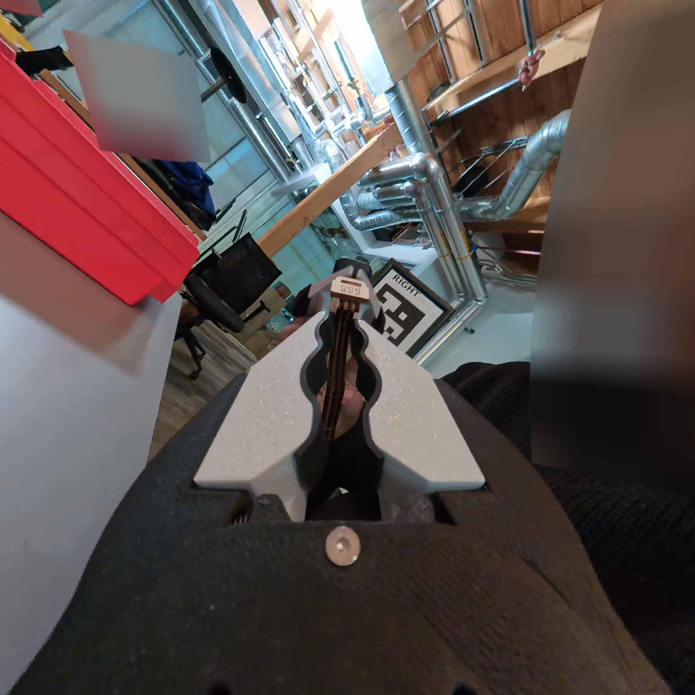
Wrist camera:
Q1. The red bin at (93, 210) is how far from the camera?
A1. ~29 centimetres

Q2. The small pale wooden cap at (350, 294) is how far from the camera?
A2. ~13 centimetres

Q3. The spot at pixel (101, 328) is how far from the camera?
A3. ~26 centimetres

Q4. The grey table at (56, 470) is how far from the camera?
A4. ~14 centimetres

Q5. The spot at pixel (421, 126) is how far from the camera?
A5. ~247 centimetres

